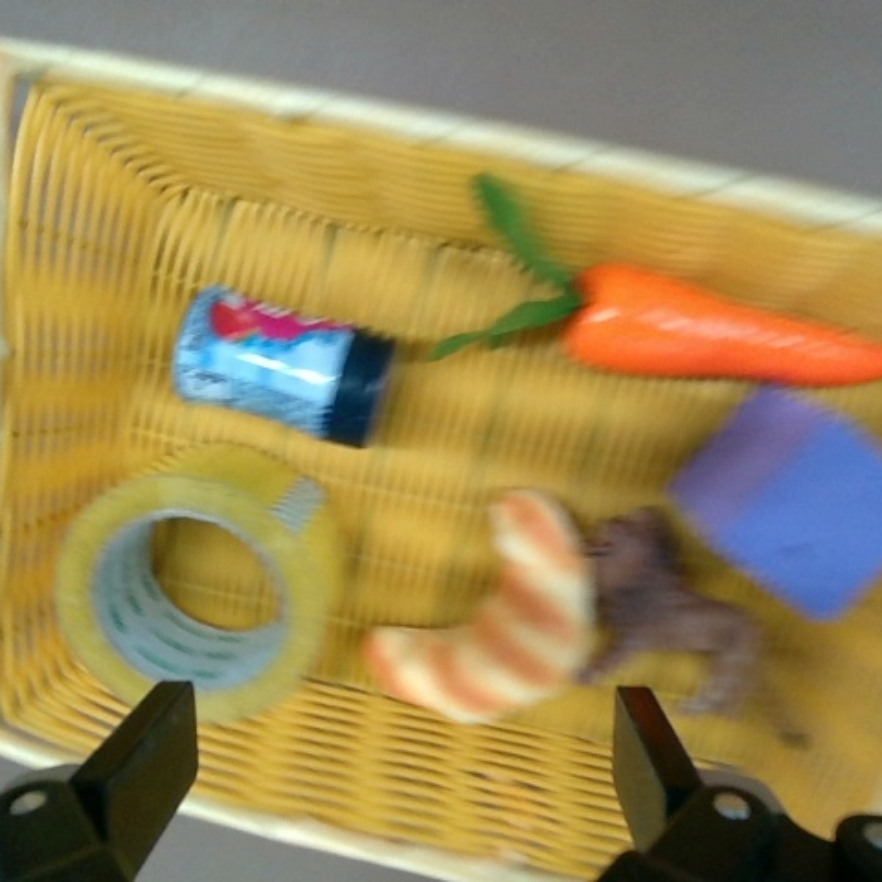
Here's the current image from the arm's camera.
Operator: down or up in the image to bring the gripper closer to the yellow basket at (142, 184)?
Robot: Up.
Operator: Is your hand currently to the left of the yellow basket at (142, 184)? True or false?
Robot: False.
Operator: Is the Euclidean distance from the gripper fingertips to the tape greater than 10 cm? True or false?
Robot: True.
